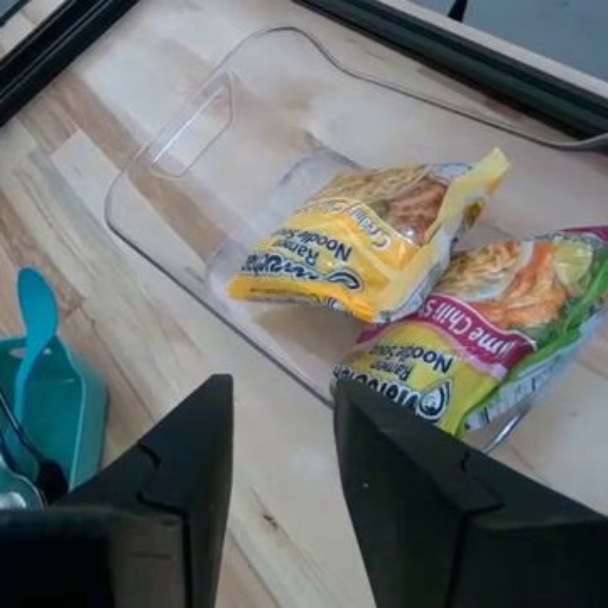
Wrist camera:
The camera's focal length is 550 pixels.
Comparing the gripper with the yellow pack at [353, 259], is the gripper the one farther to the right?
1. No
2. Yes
1.
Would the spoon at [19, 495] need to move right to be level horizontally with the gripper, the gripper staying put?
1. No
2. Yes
2.
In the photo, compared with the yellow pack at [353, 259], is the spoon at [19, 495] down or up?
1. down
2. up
1.
